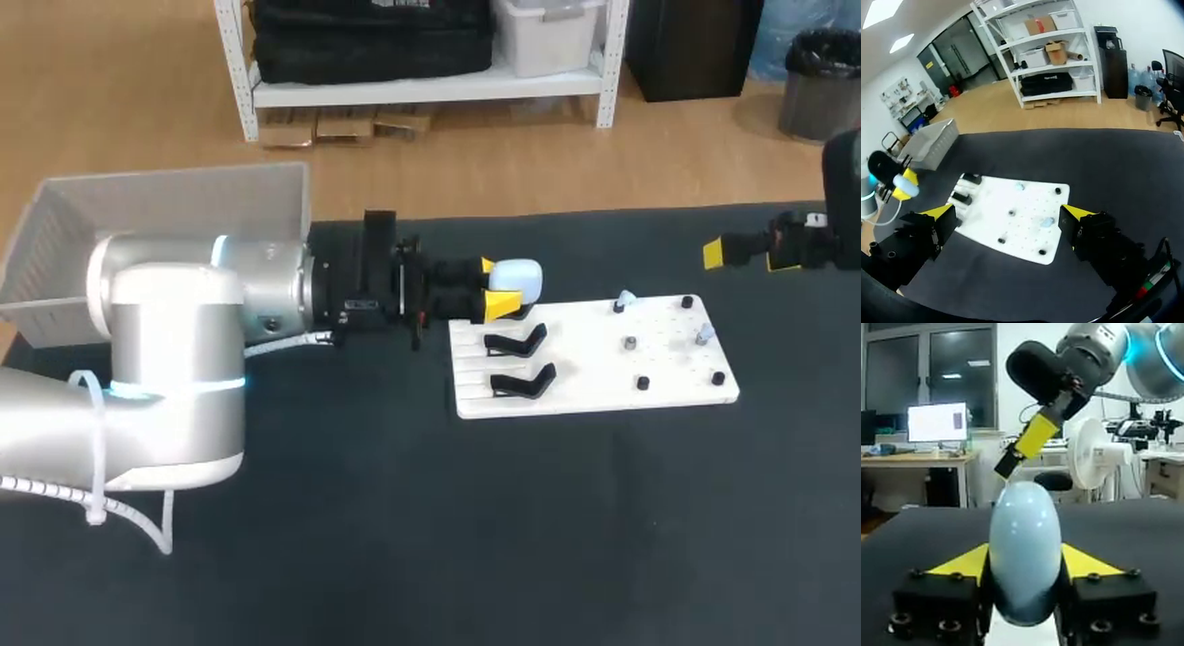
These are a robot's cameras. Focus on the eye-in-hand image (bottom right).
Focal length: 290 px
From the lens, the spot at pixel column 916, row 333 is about 2675 mm away.
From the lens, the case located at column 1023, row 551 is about 96 mm away.
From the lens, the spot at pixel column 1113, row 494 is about 1365 mm away.
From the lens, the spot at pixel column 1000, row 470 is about 357 mm away.
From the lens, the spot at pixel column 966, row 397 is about 2781 mm away.
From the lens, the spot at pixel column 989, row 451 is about 2566 mm away.
